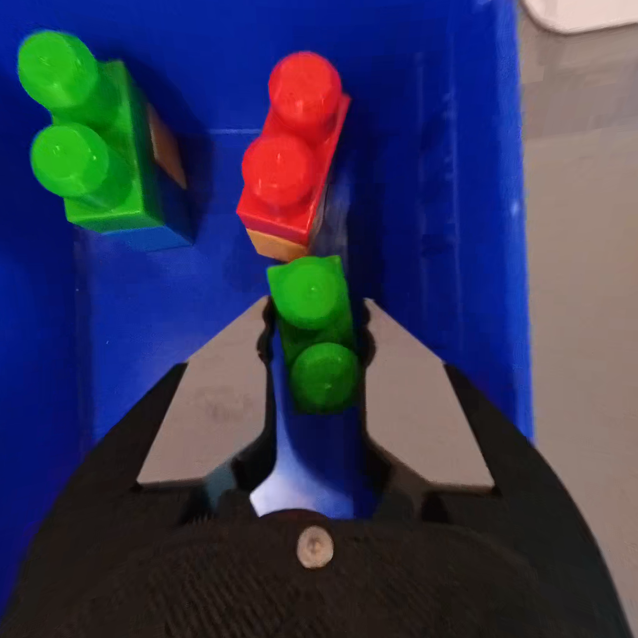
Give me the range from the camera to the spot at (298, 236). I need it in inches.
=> 5.4 inches.
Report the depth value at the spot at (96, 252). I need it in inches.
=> 7.4 inches.
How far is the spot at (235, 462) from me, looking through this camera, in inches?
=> 2.6 inches.
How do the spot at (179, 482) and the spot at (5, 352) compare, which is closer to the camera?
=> The spot at (179, 482).
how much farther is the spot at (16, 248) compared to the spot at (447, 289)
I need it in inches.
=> 1.2 inches.
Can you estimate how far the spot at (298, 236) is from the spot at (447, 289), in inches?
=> 2.6 inches.
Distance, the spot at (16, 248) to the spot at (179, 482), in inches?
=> 6.4 inches.
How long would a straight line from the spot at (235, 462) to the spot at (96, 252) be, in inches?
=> 7.1 inches.
